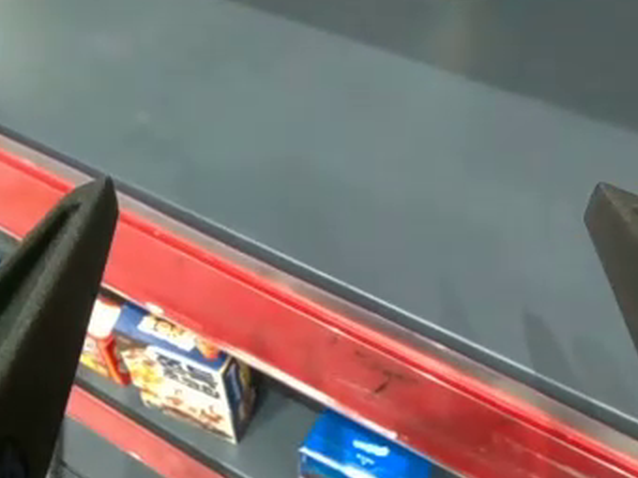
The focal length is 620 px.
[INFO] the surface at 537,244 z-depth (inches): 10.5
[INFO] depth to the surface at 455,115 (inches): 12.2
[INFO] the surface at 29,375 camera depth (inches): 3.3
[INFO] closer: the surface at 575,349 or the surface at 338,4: surface at 575,349
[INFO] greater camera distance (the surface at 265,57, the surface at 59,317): surface at 265,57
